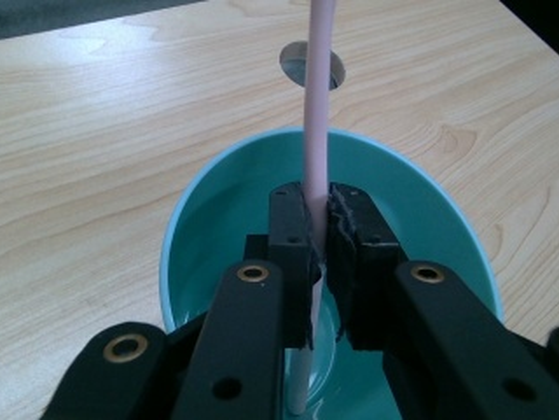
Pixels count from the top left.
- Given point x=175, y=144 and point x=531, y=56, return the one closer to the camera.
- Point x=175, y=144
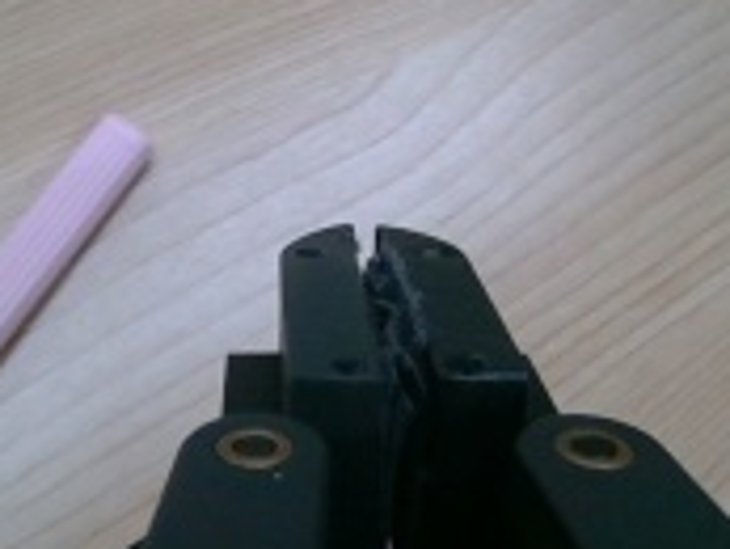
- Given point x=689, y=263 and point x=86, y=213, return the one closer to the camera.
- Point x=86, y=213
